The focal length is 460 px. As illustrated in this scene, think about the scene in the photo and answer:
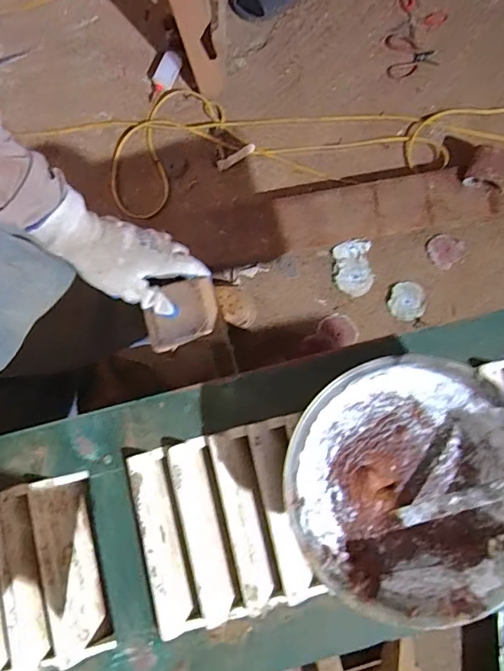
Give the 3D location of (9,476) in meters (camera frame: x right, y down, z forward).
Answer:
(-0.244, 0.142, 0.462)

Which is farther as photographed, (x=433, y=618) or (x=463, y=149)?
(x=463, y=149)

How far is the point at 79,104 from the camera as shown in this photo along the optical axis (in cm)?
126.5

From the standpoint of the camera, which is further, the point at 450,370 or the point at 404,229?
the point at 404,229

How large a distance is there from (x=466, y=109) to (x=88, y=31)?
41.88 inches

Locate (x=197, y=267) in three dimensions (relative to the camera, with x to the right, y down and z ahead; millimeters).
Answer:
(-59, -74, 498)

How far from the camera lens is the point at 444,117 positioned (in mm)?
1249

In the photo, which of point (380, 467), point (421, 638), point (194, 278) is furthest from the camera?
point (421, 638)

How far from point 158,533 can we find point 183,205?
3.153ft

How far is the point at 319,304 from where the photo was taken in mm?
1196

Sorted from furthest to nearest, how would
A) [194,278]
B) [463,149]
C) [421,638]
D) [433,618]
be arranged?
[463,149]
[421,638]
[194,278]
[433,618]

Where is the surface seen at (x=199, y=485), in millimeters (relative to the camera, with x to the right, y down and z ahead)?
(-52, 151, 461)

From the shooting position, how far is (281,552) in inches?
17.35

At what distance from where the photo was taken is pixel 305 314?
3.926 ft

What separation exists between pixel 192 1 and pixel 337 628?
4.005 feet

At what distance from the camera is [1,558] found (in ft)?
1.47

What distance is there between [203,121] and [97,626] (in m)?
1.17

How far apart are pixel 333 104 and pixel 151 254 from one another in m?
1.03

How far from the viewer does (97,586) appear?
1.536 ft

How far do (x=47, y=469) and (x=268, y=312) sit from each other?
804mm

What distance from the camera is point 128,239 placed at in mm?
436

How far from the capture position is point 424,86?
1.26 m
